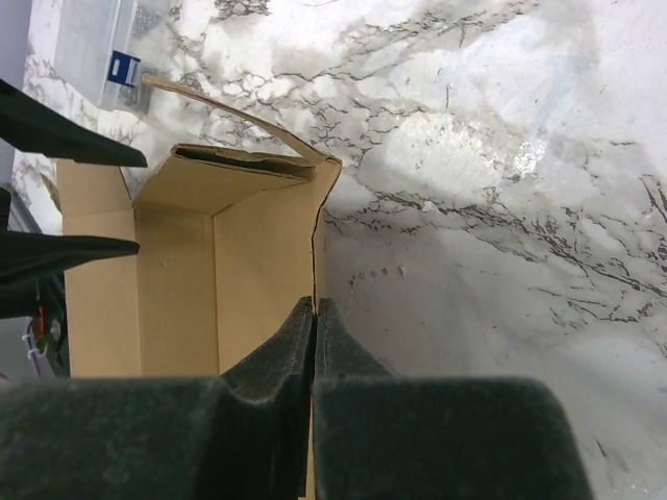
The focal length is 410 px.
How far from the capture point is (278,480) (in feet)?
0.206

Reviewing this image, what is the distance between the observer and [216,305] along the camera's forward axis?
329mm

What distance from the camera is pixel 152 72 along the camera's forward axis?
0.386m

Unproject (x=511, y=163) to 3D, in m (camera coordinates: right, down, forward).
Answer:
(0.082, -0.042, 0.191)

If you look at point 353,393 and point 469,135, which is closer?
point 353,393

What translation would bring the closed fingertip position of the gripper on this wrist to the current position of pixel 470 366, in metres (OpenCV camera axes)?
(0.073, 0.038, 0.057)

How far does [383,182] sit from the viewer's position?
0.770 ft

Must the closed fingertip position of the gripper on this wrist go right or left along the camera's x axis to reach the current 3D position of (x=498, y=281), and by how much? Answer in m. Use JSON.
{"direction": "right", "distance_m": 0.084}

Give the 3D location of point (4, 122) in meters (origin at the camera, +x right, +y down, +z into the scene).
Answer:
(-0.178, -0.070, 0.216)

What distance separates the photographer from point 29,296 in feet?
1.894

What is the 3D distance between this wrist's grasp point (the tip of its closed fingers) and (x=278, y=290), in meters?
0.113

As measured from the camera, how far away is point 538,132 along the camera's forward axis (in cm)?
18.3

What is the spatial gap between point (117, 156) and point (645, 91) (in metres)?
0.280

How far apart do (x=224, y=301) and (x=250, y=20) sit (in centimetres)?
21.3

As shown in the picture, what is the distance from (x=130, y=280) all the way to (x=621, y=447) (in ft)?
1.011

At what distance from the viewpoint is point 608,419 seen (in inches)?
6.68

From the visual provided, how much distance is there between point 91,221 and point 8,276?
3.96 inches

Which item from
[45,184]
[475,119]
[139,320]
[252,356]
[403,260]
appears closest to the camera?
[252,356]

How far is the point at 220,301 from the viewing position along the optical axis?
322mm

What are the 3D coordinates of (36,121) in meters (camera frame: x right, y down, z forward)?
(-0.165, -0.073, 0.222)

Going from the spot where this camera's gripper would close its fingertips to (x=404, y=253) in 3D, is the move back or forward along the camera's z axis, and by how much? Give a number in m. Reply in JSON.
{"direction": "forward", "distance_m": 0.078}

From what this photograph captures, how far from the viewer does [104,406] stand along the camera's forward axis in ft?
0.104

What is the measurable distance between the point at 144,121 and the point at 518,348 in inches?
15.46

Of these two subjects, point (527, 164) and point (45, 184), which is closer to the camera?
point (527, 164)

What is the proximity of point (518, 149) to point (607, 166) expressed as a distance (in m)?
0.037

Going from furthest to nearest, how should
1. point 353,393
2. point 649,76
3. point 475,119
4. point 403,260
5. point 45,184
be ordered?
point 45,184, point 403,260, point 475,119, point 649,76, point 353,393

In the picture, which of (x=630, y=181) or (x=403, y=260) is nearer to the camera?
(x=630, y=181)
